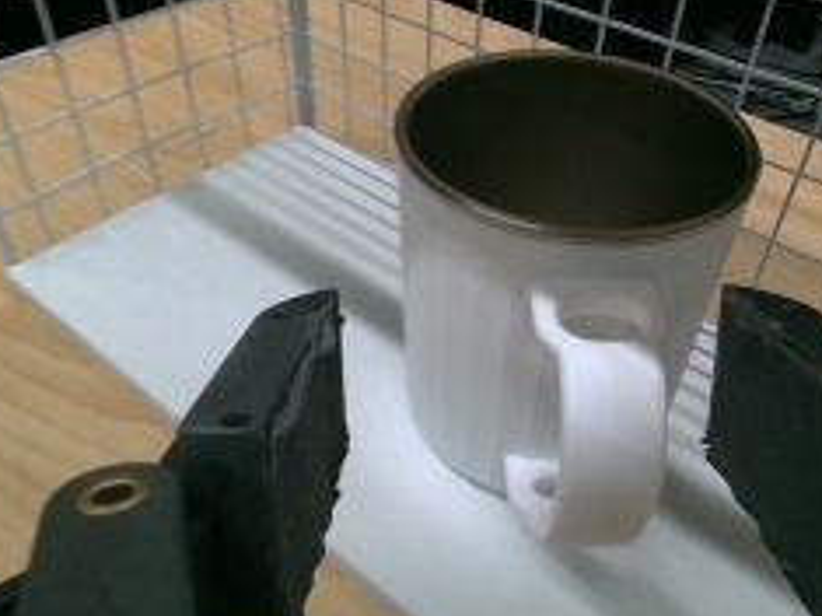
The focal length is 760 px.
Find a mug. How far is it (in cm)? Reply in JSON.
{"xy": [582, 166], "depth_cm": 23.5}
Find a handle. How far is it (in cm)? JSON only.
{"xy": [585, 495], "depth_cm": 14.6}
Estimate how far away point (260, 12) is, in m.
0.525
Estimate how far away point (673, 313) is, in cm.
17.3
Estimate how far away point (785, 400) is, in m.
0.083
